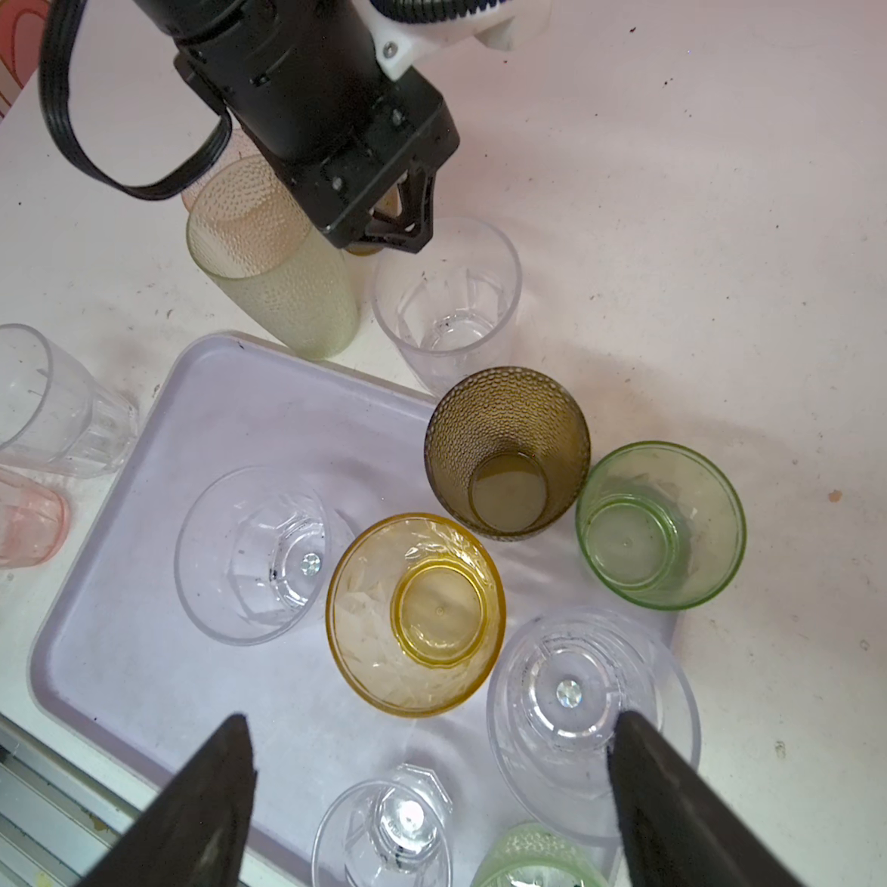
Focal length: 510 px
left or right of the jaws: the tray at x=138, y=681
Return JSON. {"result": "left"}
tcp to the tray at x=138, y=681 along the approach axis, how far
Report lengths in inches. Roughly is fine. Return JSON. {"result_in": 7}
